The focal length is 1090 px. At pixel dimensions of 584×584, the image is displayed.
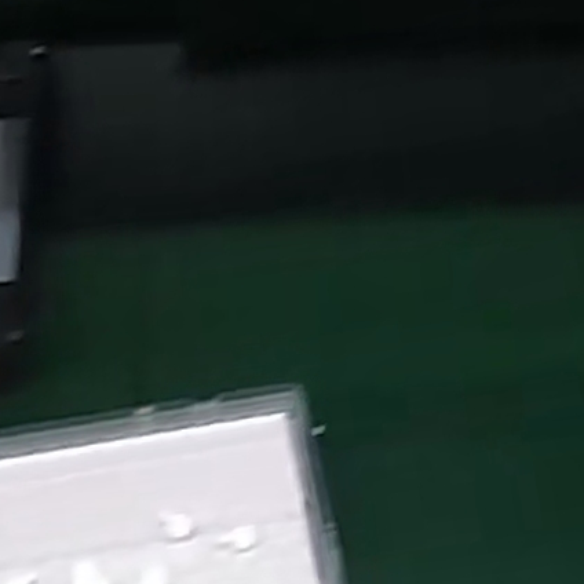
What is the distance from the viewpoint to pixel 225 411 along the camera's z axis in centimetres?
44.3

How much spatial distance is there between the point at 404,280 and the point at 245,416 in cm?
15.0

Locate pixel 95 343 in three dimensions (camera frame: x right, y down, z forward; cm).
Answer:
(-9.3, 2.4, 52.3)

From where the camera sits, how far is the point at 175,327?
538 mm

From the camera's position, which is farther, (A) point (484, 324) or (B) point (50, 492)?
(A) point (484, 324)

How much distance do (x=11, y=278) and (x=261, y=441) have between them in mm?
166

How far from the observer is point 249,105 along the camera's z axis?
2.416 feet

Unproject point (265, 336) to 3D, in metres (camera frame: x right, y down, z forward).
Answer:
(-0.013, 0.022, 0.543)

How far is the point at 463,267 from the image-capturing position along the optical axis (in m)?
0.558

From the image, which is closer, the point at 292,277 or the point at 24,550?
the point at 24,550

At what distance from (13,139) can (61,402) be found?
158 millimetres

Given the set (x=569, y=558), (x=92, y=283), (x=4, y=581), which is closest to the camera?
(x=4, y=581)

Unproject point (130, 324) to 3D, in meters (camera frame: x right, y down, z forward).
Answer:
(-0.078, 0.015, 0.533)

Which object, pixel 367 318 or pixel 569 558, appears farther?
pixel 367 318

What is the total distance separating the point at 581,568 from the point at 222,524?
14.6 centimetres

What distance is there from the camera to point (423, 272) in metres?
0.559

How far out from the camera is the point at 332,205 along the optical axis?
2.387ft

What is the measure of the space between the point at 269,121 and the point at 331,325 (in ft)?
0.769

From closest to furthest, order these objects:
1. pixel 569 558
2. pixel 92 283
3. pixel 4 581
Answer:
pixel 4 581 < pixel 569 558 < pixel 92 283

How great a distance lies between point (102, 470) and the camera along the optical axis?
426 millimetres

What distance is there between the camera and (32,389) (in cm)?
50.5

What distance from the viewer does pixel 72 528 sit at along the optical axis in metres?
0.409

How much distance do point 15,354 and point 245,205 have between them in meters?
0.257
